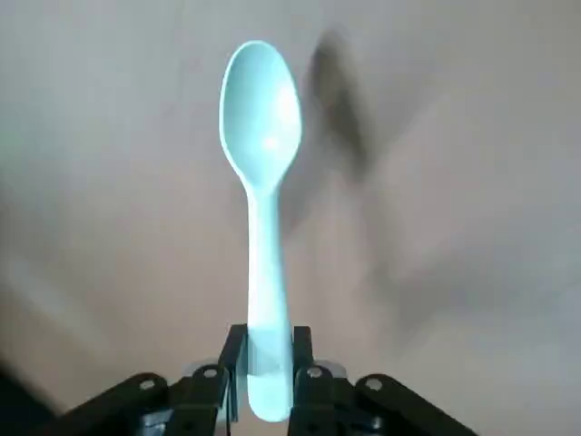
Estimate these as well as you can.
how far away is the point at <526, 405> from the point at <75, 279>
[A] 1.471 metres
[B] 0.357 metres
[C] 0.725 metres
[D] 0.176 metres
B

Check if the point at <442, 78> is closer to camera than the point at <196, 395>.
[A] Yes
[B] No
B

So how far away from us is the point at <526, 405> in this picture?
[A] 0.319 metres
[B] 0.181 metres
B

